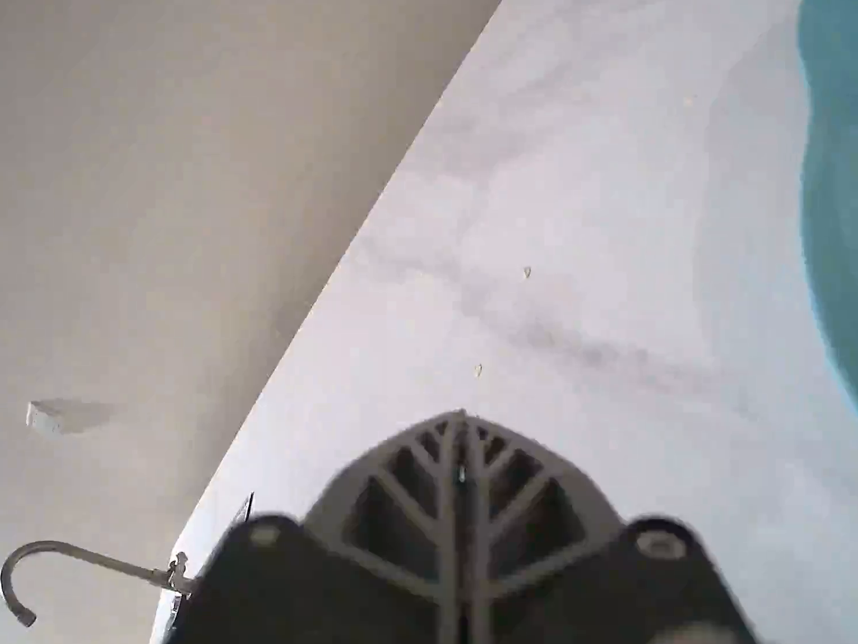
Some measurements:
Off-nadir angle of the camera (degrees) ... 69 degrees
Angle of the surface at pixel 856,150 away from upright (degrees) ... 18 degrees
